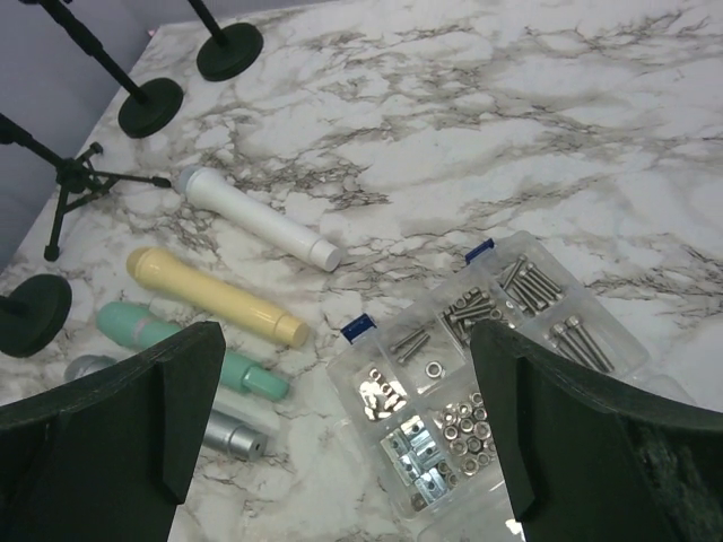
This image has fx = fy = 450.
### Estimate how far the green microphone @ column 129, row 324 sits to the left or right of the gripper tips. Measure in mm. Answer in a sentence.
The lateral offset of the green microphone @ column 129, row 324 from the gripper fingertips is 232 millimeters to the left.

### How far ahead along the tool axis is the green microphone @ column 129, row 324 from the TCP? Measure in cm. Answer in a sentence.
Moving straight along its axis, the tool tip reaches the level of the green microphone @ column 129, row 324 after 17.0 centimeters.

